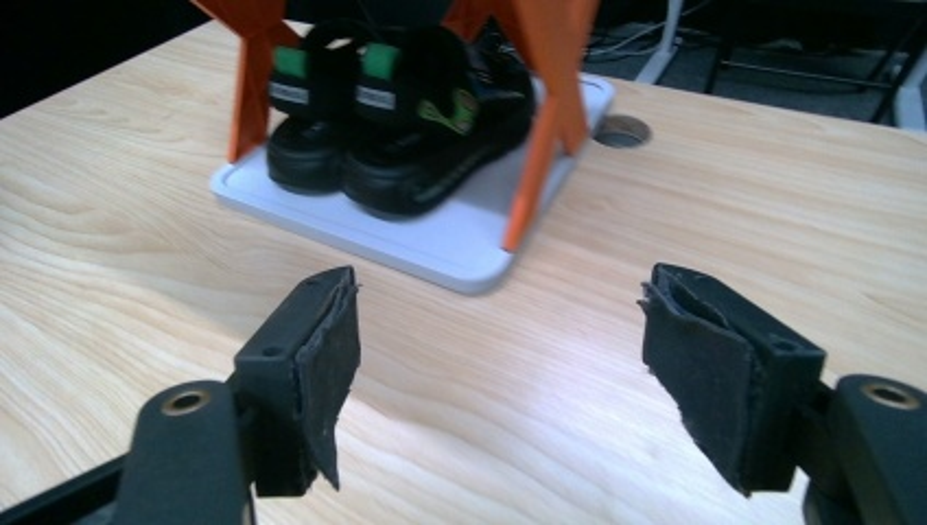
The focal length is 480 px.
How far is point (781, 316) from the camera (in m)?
0.257
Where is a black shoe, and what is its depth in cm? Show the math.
Location: (449, 92)
Edge pixels: (426, 210), (456, 38)
Size in the image = sqrt((456 - 426)^2 + (210 - 38)^2) = 175 px
Actual size ≈ 11.0 cm
Depth = focal length * actual size / size in the image = 480 * 11.0 / 175 = 30.2 cm
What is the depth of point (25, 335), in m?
0.283
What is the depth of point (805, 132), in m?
0.369
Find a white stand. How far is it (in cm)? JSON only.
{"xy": [442, 246], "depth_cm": 29.4}
